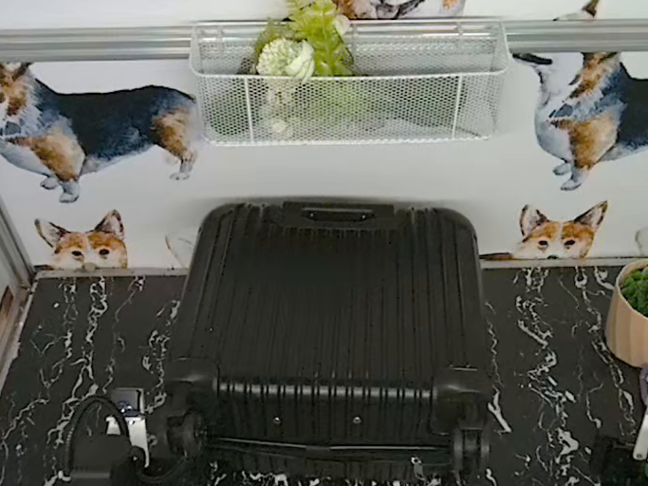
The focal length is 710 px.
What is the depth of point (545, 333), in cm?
114.6
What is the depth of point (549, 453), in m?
1.01
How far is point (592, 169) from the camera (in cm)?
114.9
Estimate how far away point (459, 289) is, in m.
0.92
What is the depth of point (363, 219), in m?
1.02
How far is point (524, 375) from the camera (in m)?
1.10
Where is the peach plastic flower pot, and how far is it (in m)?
(640, 341), 1.039 m
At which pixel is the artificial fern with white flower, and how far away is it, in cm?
(287, 61), 84.4 cm
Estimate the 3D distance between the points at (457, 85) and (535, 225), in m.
0.44
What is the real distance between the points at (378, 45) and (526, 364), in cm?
52.4
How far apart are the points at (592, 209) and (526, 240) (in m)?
0.12
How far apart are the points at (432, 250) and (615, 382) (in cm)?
37.4
